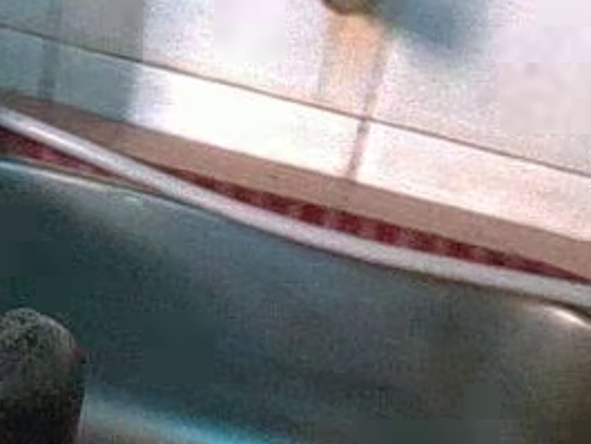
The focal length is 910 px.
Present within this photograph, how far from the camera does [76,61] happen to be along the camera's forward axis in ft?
1.750

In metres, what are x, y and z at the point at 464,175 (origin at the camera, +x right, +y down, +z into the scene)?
(0.097, -0.026, 0.521)

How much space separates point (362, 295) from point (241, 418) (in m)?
0.097

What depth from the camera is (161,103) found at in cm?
53.3

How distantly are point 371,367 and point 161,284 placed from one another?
0.117 meters

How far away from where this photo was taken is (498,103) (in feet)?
1.668

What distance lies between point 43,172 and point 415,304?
0.200 metres

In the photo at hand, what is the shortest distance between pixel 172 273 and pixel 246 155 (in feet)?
0.331

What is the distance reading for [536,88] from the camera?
19.83 inches

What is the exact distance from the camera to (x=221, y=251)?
456 mm

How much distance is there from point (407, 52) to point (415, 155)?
0.058 meters

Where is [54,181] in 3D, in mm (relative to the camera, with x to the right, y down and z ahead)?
(-123, -20, 459)

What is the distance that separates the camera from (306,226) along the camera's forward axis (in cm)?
44.9

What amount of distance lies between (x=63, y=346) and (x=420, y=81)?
1.427 ft

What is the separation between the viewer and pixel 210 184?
46.6cm

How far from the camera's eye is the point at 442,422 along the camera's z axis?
462 mm

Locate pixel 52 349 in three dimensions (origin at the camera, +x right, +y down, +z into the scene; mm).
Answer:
(-26, 13, 93)

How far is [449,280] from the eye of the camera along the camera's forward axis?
0.441m
